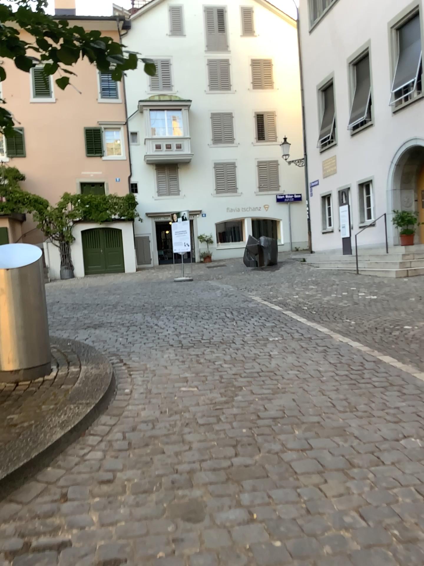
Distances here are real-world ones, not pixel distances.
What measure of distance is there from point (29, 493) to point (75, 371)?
74.3 inches

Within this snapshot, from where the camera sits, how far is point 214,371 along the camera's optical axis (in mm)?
4387

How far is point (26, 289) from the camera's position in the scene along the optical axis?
4.03 meters

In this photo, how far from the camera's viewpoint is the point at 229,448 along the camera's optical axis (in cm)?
282

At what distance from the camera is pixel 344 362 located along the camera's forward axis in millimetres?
4695

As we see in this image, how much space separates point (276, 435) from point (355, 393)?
1088mm

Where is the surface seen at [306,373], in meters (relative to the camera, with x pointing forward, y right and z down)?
(4.32, 0.89, 0.89)

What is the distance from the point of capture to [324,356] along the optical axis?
16.2ft

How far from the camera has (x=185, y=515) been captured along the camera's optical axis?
7.07 ft

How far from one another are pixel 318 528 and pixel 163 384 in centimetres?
216

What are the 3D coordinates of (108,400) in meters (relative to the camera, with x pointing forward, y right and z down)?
(3.58, -0.79, 0.94)

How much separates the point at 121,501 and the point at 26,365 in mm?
2112

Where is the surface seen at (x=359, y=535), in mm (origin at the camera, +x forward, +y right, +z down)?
(2014, 642, 1112)

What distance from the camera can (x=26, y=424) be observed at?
3023 millimetres

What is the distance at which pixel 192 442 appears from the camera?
2.92m

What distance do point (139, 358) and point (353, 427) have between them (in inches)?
93.6

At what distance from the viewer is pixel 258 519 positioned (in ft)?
6.95
